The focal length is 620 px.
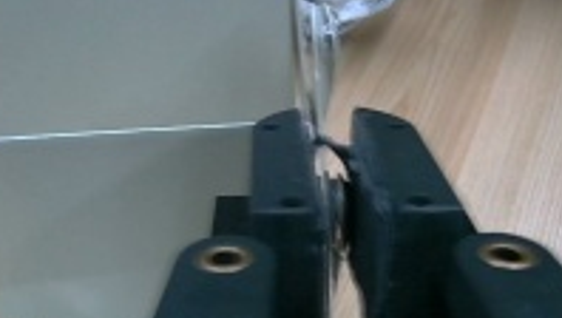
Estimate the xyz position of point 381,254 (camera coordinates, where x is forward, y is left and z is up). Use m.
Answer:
(0.084, -0.014, -0.013)

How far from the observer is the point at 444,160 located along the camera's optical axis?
29.4 cm

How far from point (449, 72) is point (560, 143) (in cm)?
6.9

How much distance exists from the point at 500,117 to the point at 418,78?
0.048 m

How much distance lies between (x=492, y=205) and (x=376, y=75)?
9.8cm

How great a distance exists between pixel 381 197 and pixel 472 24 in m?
0.297

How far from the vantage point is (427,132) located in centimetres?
30.6

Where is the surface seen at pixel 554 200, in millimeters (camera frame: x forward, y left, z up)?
(275, -123, -19)

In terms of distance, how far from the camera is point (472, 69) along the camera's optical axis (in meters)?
0.332

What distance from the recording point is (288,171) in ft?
0.305

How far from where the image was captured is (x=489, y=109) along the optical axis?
0.312 m

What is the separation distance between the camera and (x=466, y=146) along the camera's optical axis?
0.978ft

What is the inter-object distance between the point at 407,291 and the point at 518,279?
18mm

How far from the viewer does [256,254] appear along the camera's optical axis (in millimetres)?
77

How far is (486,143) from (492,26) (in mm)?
88

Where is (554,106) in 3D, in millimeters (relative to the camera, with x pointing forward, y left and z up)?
(311, -139, 27)

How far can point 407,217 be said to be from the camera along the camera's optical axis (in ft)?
0.267

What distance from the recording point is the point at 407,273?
0.275ft
